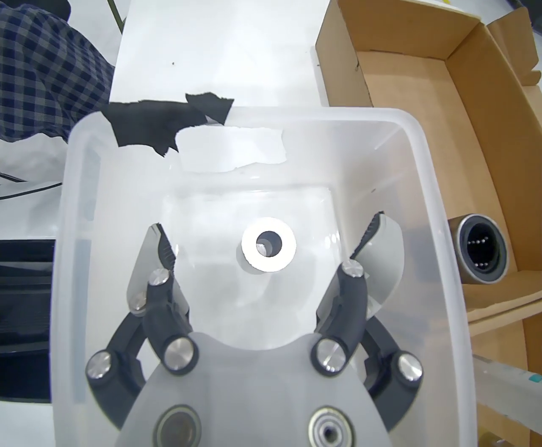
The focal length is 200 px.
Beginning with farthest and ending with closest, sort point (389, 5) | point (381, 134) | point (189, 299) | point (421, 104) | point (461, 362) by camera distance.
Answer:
point (421, 104) > point (389, 5) > point (189, 299) > point (381, 134) > point (461, 362)

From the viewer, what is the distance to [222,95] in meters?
0.225

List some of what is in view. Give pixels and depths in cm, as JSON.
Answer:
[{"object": "bearing", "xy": [480, 249], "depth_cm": 14.1}, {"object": "bin floor", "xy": [236, 200], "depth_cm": 19.9}]

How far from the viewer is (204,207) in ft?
0.638

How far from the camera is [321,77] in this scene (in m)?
0.241

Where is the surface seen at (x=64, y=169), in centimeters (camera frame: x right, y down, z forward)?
(-78.4, -18.2, 76.1)

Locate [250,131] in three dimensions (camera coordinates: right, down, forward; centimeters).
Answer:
(-0.8, -5.0, 11.9)

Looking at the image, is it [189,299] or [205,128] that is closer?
[205,128]

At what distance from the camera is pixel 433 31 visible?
22.4cm

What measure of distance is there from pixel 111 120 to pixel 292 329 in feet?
0.651

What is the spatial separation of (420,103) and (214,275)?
0.319 m

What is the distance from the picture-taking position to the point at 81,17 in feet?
3.078

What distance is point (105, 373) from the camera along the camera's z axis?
0.208 ft

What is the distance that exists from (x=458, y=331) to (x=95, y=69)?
535 mm

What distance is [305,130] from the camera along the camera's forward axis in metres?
0.123

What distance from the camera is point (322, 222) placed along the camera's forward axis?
7.89 inches

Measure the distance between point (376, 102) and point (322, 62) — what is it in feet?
0.270
